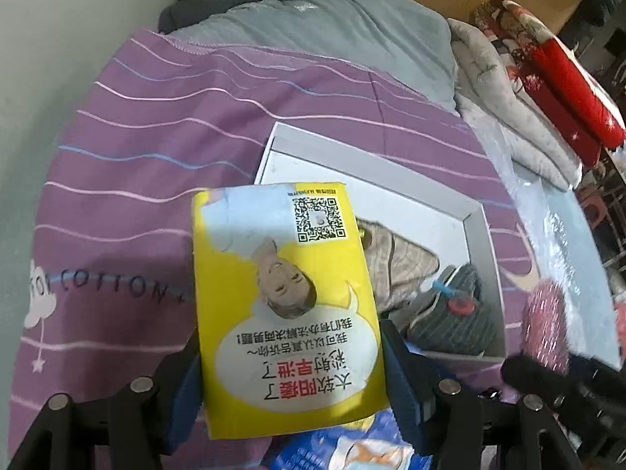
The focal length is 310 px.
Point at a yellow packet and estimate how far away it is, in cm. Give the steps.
Location: (285, 303)
Endpoints: (197, 317), (373, 298)
Span in pixels = sqrt((373 - 197)^2 + (317 - 298)^2) = 177 px
Physical span: about 6.3 cm
Depth = focal length * physical span / span in pixels = 310 * 6.3 / 177 = 11.0 cm
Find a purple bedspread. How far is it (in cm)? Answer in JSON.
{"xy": [172, 120], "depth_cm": 24.7}
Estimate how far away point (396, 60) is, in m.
0.55
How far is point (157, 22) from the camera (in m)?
0.49
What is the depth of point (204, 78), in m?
0.28
